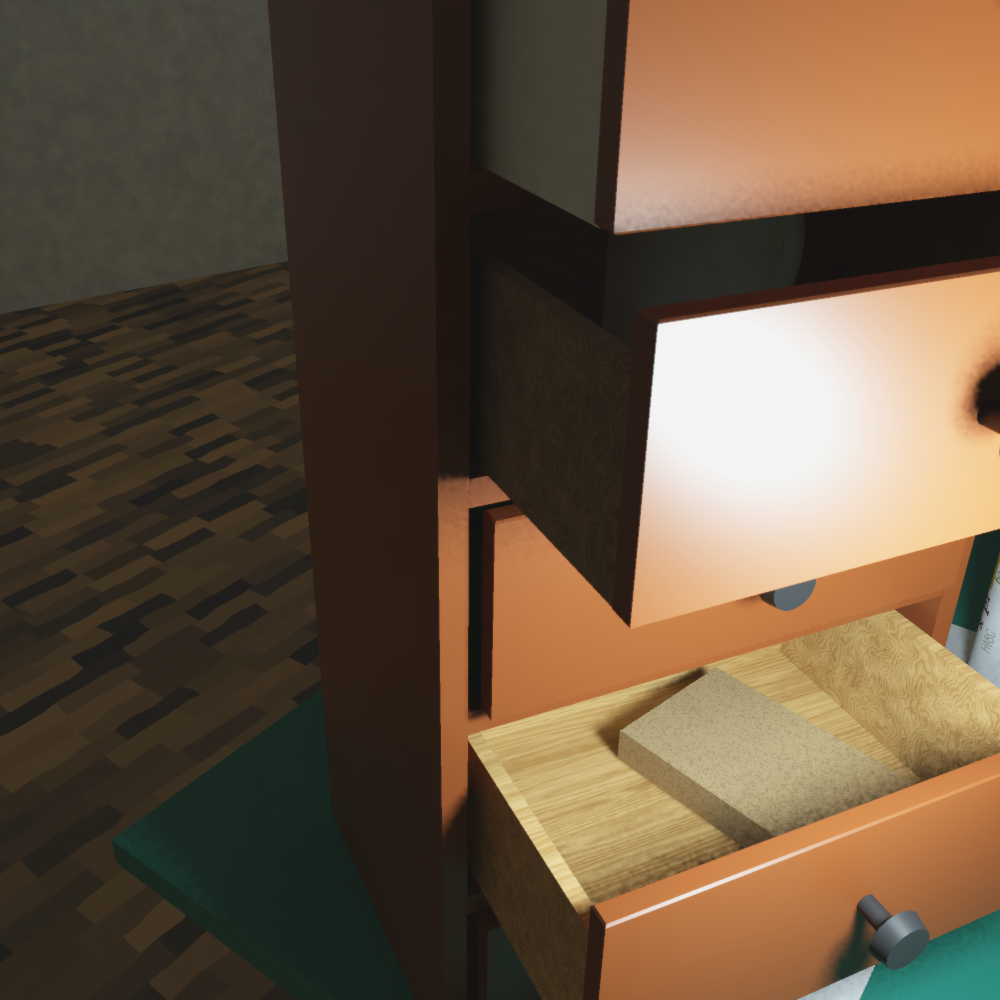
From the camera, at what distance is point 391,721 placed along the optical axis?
59.2cm

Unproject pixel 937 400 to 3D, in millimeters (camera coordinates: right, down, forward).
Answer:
(148, -34, 372)

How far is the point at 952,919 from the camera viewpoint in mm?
552

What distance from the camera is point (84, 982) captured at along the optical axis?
59.72 inches

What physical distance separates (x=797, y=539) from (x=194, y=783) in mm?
604

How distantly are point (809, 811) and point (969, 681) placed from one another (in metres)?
0.11

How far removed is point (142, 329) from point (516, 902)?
136.66 inches

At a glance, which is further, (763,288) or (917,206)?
(917,206)

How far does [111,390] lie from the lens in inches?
128.03

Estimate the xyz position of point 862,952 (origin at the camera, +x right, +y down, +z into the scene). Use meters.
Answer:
(0.174, 0.217, 0.527)

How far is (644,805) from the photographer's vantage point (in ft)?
2.06

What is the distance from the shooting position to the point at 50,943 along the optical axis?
1.57 m

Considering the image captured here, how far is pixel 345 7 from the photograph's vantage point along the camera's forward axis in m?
0.44

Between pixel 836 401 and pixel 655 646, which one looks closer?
pixel 836 401

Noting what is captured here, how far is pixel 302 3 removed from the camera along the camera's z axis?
488 millimetres

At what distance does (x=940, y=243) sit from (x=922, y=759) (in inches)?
11.68

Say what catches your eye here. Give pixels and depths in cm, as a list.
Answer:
- box (749, 761): 62.7 cm

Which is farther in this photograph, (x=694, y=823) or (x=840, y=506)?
(x=694, y=823)
